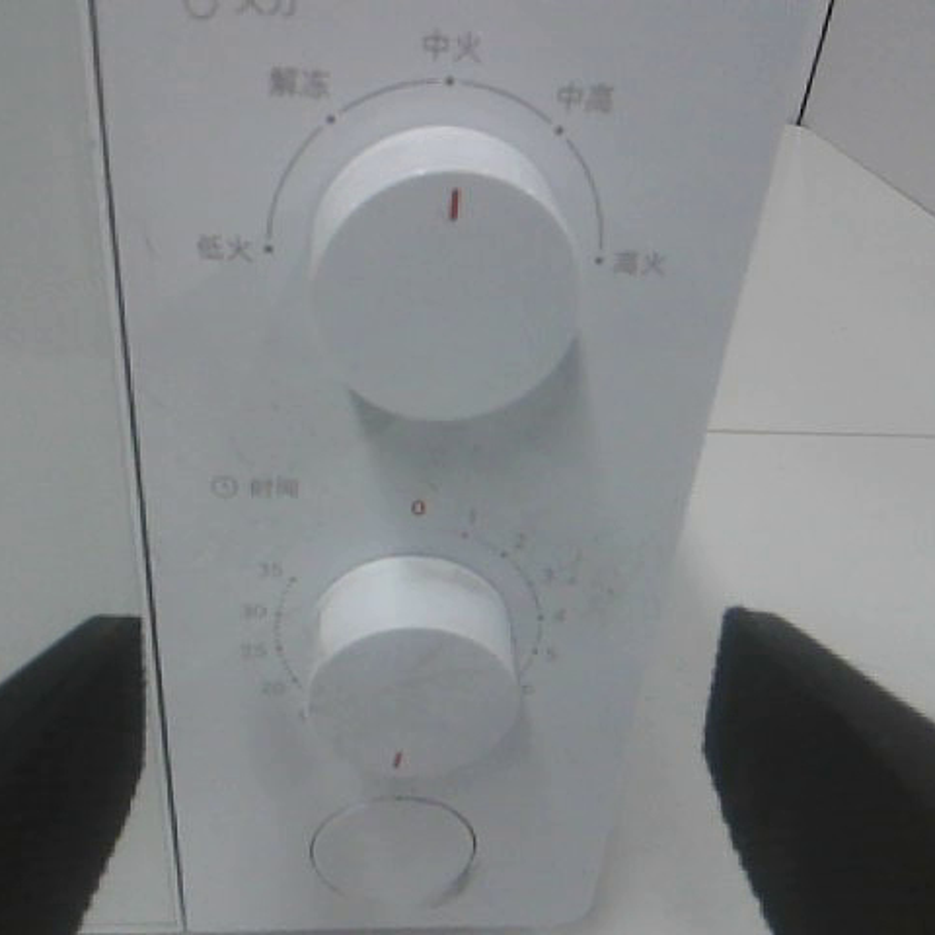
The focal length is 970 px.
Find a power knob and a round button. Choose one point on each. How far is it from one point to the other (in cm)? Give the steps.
Power knob: at (443, 271), depth ~ 12.7 cm
Round button: at (390, 852), depth ~ 21.4 cm
Difference in the image plane ~ 11.3 cm
Depth difference = 21.4 - 12.7 = 8.7 cm
Straight-line distance = sqrt(difference in the image plane**2 + depth difference**2) = sqrt(11.3**2 + 8.7**2) = 14.3 cm
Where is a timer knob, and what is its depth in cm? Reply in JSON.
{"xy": [413, 665], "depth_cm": 16.2}
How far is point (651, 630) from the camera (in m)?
0.184
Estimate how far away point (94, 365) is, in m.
0.151
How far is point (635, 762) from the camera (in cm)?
29.9
